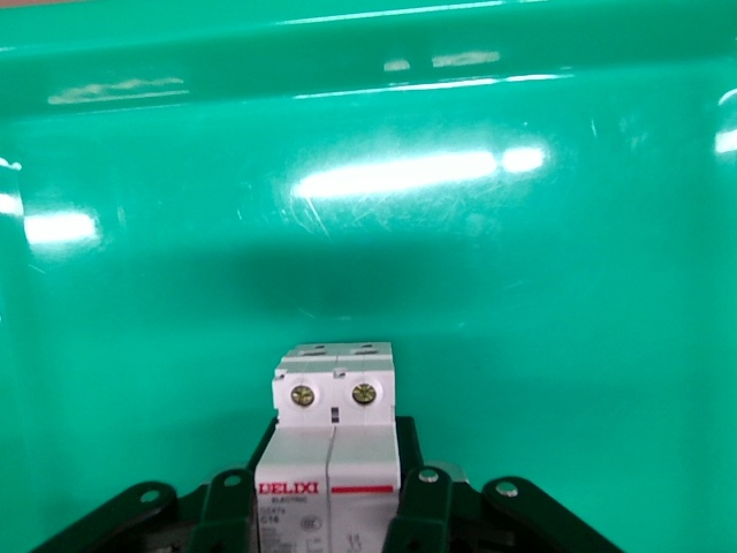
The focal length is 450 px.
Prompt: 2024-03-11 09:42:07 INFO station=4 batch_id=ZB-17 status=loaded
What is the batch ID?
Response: The batch ID is ZB-17.

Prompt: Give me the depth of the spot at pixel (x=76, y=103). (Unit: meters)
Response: 0.156 meters.

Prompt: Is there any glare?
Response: Yes, bright reflections of overhead lights.

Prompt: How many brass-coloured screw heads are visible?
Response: There are two brass-coloured screw heads.

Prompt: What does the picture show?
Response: A black gripper holds a white DELIXI circuit breaker over a shiny green bin.

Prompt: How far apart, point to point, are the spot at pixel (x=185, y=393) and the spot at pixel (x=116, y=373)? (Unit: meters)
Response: 0.029 meters.

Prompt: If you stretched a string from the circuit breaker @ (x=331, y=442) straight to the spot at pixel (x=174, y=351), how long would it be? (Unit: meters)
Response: 0.083 meters.

